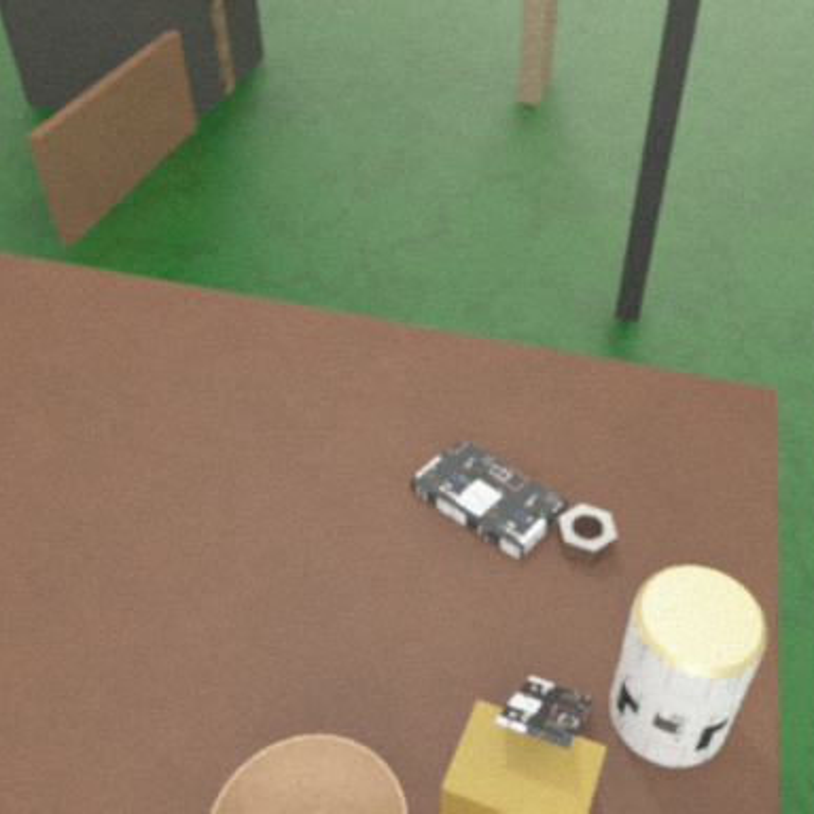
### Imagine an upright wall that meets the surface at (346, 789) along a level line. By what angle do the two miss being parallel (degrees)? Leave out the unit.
30

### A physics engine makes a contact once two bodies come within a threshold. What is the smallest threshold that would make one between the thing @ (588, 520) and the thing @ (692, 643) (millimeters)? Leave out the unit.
84

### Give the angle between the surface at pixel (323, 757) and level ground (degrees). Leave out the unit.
77

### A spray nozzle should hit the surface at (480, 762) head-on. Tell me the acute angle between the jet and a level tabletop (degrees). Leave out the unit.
90

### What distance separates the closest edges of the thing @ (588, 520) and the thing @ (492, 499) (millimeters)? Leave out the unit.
7

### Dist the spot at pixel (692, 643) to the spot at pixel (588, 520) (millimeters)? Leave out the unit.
195

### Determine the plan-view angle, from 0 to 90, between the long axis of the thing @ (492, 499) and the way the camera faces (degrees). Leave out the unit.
47

